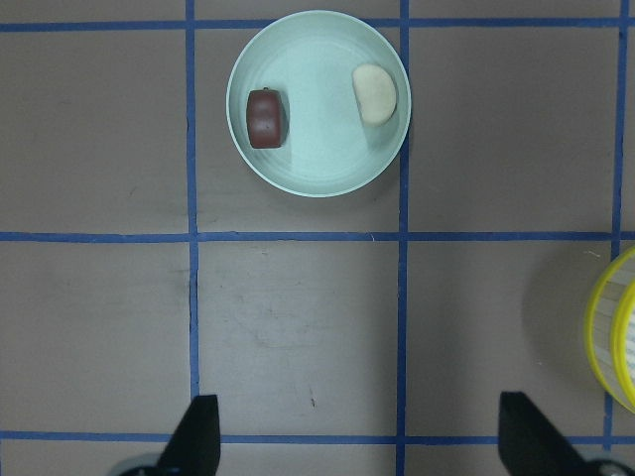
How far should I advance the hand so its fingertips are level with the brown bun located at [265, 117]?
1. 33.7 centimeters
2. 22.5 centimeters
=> 1. 33.7 centimeters
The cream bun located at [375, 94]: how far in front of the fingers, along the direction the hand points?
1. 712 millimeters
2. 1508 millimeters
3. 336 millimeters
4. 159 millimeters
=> 3. 336 millimeters
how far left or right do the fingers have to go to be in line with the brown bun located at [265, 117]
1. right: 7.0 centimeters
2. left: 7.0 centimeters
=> 2. left: 7.0 centimeters
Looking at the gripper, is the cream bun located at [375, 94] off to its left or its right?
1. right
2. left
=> 1. right
